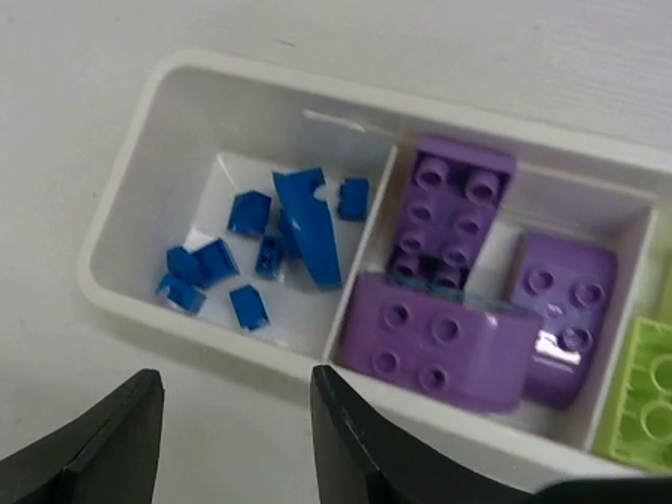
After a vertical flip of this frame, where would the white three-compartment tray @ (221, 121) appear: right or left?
left
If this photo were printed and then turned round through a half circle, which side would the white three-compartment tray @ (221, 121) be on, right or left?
right
